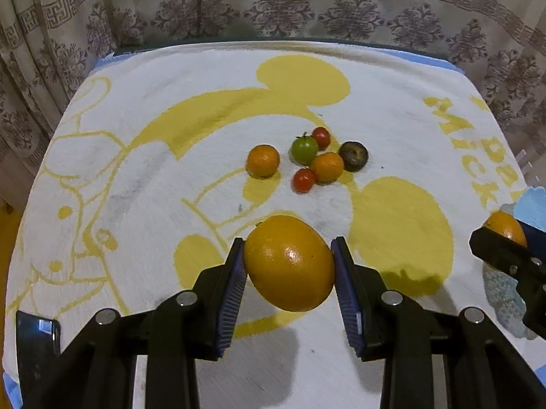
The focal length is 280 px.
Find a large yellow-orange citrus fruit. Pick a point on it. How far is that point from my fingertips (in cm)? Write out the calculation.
Where the fingertips would meet: pixel (288, 245), depth ≈ 13.1 cm
Large yellow-orange citrus fruit: pixel (289, 263), depth ≈ 10.0 cm
Ahead = object depth − fingertip depth = 10.0 − 13.1 = -3.1 cm
Right of the fingertips ≈ 0.0 cm
Down from the fingertips ≈ -0.1 cm
Distance = √(ahead² + right² + down²) = √((-3.1)² + 0.0² + (-0.1)²) = 3.1 cm
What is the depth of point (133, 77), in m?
0.406
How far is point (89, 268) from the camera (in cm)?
24.4
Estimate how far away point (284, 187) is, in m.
0.333
